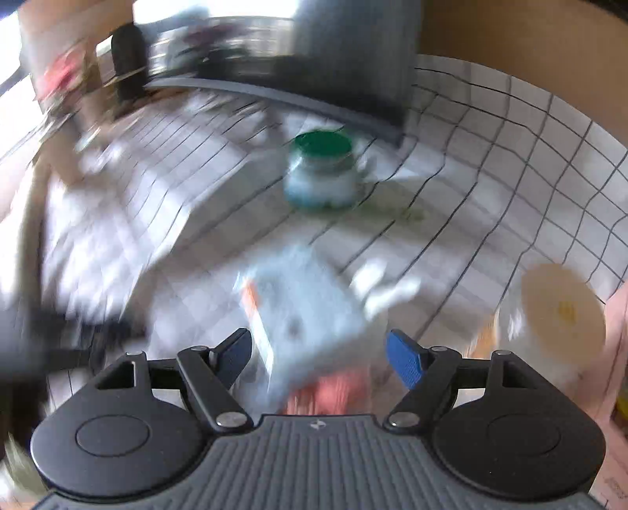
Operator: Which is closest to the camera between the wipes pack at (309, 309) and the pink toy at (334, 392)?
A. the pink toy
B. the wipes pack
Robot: A.
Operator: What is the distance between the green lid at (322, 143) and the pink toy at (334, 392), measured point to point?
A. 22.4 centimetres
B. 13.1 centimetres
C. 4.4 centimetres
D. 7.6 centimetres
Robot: A.
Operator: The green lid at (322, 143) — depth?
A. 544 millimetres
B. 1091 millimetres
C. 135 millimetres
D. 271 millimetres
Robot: D.
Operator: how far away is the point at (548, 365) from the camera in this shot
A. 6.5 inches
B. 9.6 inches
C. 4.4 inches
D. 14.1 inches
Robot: C.
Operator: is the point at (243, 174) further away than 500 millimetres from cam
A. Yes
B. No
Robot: B.
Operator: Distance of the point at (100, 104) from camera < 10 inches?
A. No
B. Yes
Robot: A.
